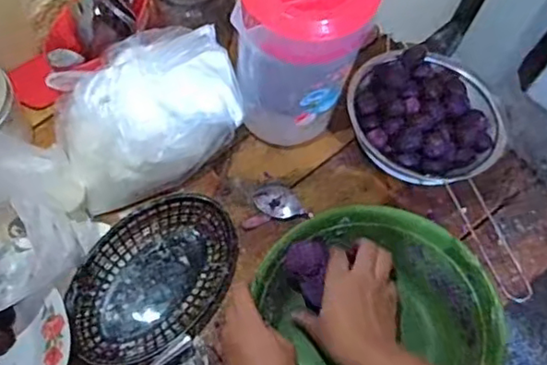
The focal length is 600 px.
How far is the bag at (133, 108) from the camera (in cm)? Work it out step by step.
Opposite edges: (63, 151), (235, 74)
Actual span ≈ 20.4 cm
Span in pixels = sqrt((235 - 63)^2 + (151 - 74)^2) = 188 px
Distance = focal length * actual span / span in pixels = 600 * 20.4 / 188 = 65.1 cm
